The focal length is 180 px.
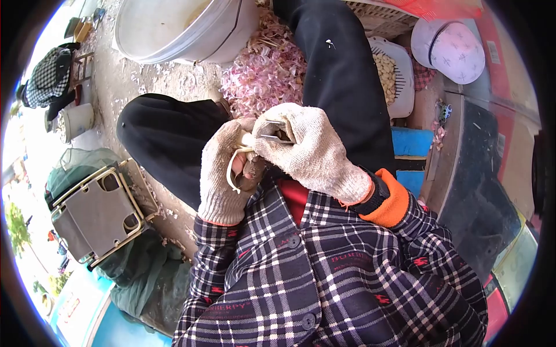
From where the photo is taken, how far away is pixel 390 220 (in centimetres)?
18.1

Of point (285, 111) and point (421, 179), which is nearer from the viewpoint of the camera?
point (285, 111)

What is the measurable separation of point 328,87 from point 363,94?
0.06 meters

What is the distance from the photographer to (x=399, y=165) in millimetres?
437

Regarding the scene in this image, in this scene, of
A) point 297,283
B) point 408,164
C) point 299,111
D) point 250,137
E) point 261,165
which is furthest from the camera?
point 408,164

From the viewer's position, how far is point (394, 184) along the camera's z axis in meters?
0.18

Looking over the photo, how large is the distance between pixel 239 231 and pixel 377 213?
19.0cm

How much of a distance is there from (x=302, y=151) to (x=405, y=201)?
5.89 inches

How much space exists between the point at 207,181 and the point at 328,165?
0.455 ft

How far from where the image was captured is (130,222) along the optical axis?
0.91m

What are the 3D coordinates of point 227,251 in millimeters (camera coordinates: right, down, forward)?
(-69, 110, 239)

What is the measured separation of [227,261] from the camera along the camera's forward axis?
23.9 cm

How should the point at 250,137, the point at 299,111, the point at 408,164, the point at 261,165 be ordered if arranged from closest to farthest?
the point at 299,111
the point at 250,137
the point at 261,165
the point at 408,164

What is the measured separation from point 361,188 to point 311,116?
9.3cm

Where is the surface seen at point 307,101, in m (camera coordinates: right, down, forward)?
(0.057, -0.130, 0.287)

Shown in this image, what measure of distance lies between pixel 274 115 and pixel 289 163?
0.157 ft

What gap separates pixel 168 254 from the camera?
1.28 metres

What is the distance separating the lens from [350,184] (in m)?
0.18

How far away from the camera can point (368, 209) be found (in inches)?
7.52

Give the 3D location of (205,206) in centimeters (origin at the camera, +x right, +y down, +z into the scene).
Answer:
(-8.9, 4.0, 21.5)

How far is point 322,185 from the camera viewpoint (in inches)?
6.81

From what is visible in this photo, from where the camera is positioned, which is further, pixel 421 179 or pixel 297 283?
pixel 421 179

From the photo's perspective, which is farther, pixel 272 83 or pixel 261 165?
pixel 272 83
